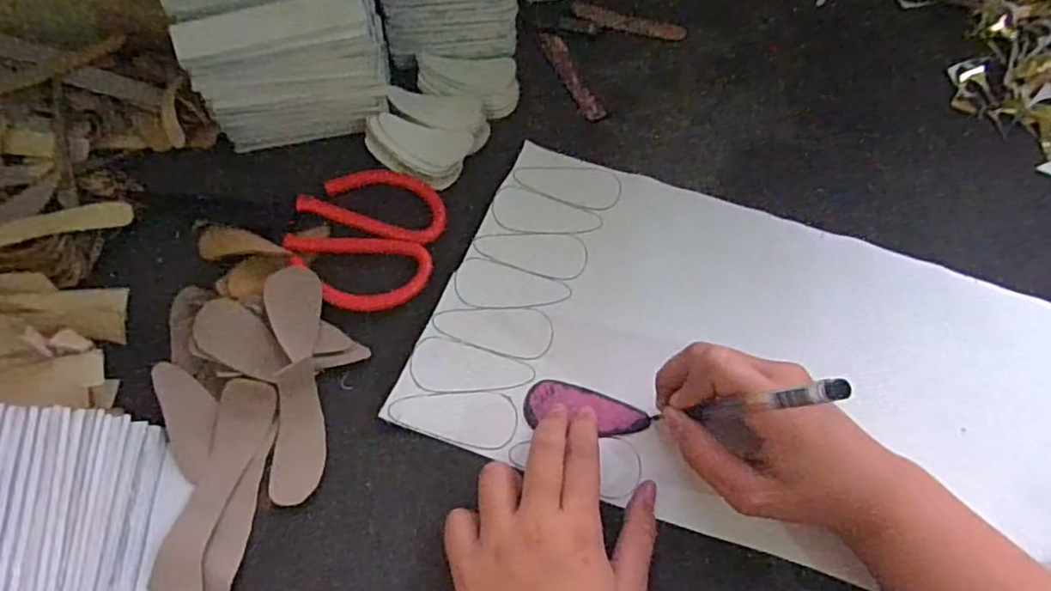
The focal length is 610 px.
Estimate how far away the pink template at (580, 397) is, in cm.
35.3
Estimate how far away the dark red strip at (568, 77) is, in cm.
45.2
